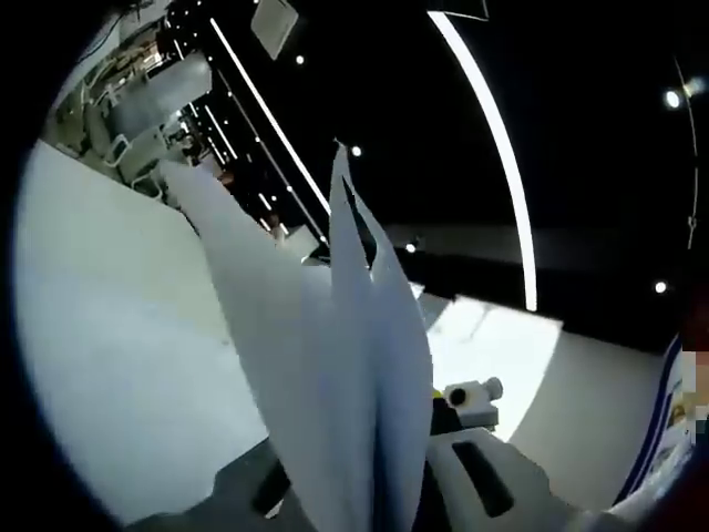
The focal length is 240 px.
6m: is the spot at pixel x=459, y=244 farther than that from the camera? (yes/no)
No
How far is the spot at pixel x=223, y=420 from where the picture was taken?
0.13m
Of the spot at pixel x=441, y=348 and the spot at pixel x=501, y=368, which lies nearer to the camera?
The spot at pixel x=501, y=368
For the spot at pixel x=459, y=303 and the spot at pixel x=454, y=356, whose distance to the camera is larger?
The spot at pixel x=459, y=303
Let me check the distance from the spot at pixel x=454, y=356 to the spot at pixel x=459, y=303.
0.93m
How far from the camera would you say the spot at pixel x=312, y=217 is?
5.59m
